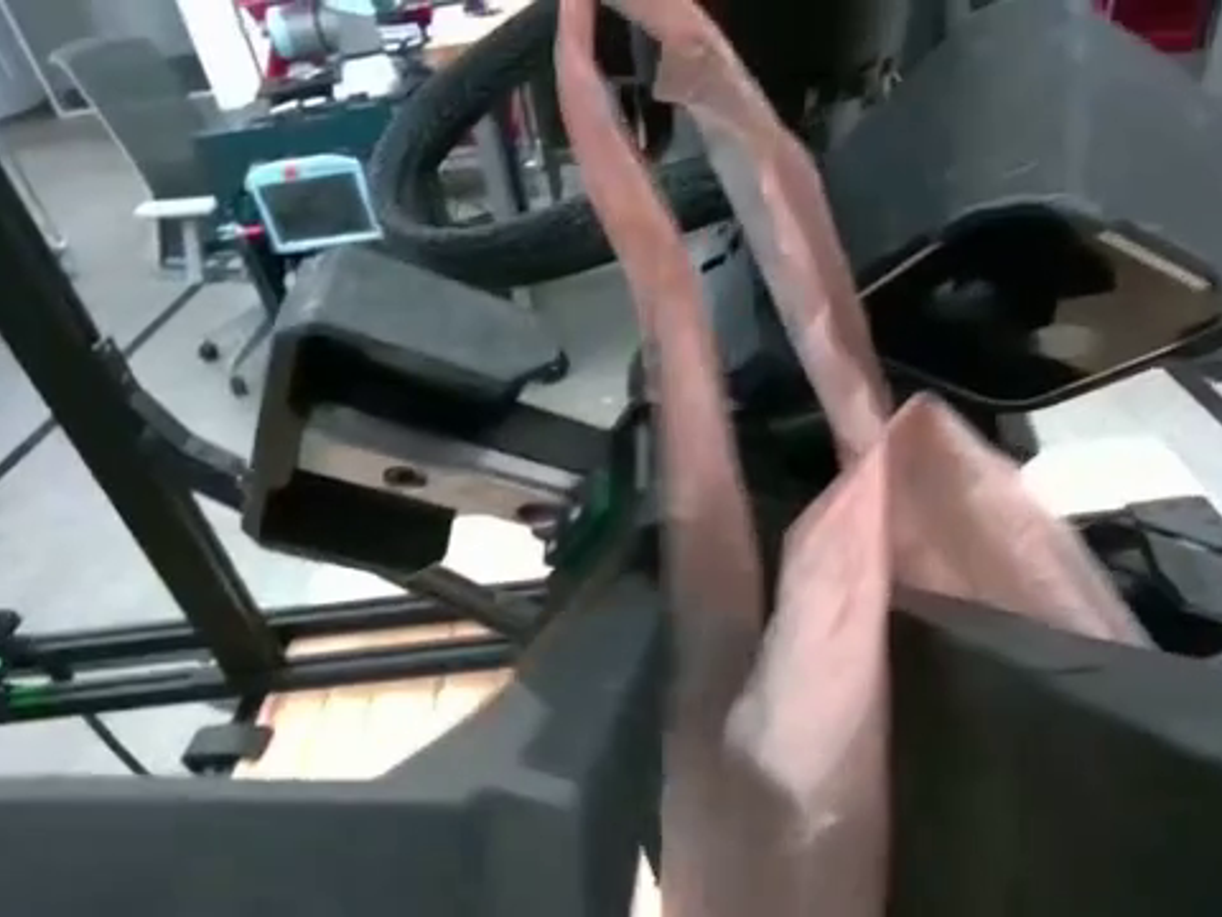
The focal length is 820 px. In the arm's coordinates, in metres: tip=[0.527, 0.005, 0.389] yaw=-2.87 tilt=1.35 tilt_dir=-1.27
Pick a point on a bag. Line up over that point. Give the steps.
Bag: at (925, 520)
Spot straight below the gripper: (744, 602)
Offset right in the image ≈ 0.021 m
Offset up in the image ≈ -0.010 m (as if seen from straight overhead; perspective puts the point's pixel above the landing spot)
Image right, in the arm's axes = (cos(yaw), sin(yaw)) = (cos(-2.87), sin(-2.87)) = (-0.963, -0.268)
Image up, in the arm's axes = (-sin(yaw), cos(yaw)) = (0.268, -0.963)
Move = offset right × image right + offset up × image up = 0.021 × (-0.963, -0.268) + (-0.010) × (0.268, -0.963) = (-0.023, 0.004) m
New position = tip + move = (0.527, 0.005) + (-0.023, 0.004) = (0.504, 0.009) m
Length of the move = √((-0.023)² + 0.004²) = 0.023 m
Lined up before the move (within 0.02 m)? 0.023 ≥ 0.02, so no
